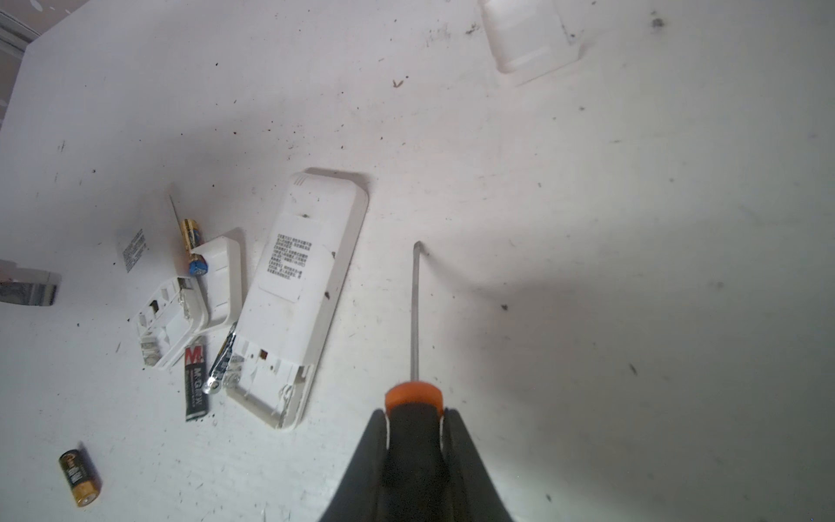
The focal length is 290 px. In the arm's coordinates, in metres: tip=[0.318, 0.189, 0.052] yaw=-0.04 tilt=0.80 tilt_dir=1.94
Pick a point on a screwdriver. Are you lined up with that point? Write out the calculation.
Screwdriver: at (414, 316)
Where the gripper would land if lowered straight down: (412, 424)
Error right in the image ≈ -0.012 m
Error up in the image ≈ 0.035 m
Image right, in the arm's axes = (cos(yaw), sin(yaw)) = (cos(-0.04), sin(-0.04)) = (0.999, -0.040)
Image up, in the arm's axes = (-sin(yaw), cos(yaw)) = (0.040, 0.999)
Move = error right × image right + error up × image up = -0.012 × (0.999, -0.040) + 0.035 × (0.040, 0.999) = (-0.011, 0.035) m
Goal = tip + move = (0.318, 0.189) + (-0.011, 0.035) = (0.307, 0.224) m
Length of the move = √((-0.011)² + 0.035²) = 0.037 m
Lined up (within 0.02 m)? 0.037 ≥ 0.02, so no
